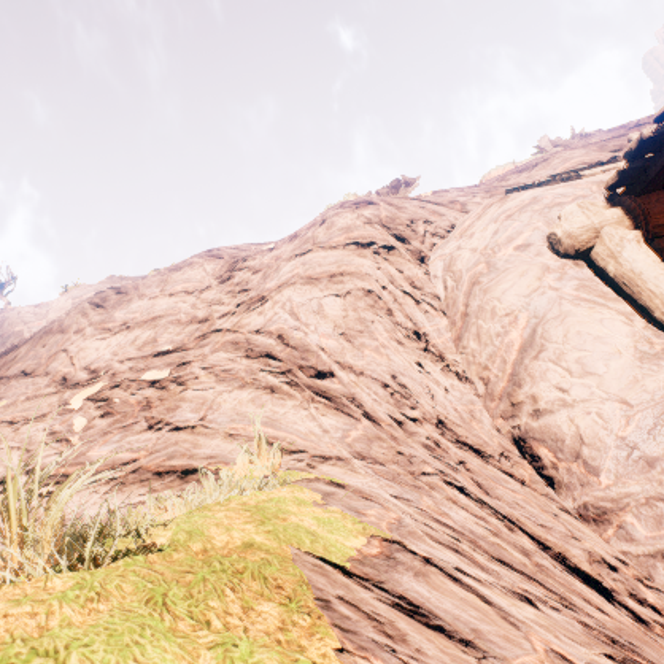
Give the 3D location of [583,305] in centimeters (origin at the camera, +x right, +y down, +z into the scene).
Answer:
(214, -23, 455)

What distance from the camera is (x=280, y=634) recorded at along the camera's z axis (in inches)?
38.8

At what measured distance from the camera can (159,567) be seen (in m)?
1.11

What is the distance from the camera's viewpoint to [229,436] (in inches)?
137

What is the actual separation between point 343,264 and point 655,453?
3.83 m

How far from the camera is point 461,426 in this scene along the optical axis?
444cm

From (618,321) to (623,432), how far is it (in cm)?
107

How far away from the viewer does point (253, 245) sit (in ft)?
34.2

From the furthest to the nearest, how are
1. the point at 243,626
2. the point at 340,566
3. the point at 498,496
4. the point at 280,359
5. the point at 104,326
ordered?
the point at 104,326 > the point at 280,359 > the point at 498,496 > the point at 340,566 > the point at 243,626

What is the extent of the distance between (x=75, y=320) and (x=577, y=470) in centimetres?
801

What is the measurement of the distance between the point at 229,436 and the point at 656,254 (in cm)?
443

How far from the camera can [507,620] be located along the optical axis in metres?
1.45

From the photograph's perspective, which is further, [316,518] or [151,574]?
[316,518]

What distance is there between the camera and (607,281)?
5243 millimetres

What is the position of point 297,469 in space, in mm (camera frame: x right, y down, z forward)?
(-198, 755, 2801)

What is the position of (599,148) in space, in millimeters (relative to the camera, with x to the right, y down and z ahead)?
(4454, -3085, 8859)

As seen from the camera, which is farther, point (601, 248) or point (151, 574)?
point (601, 248)

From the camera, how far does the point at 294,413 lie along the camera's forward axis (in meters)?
3.90

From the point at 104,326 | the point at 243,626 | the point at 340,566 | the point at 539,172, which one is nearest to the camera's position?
the point at 243,626

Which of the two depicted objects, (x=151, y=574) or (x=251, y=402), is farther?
(x=251, y=402)

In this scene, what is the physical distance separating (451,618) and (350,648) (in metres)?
0.42

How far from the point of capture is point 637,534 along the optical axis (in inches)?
136

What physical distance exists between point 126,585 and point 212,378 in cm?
363
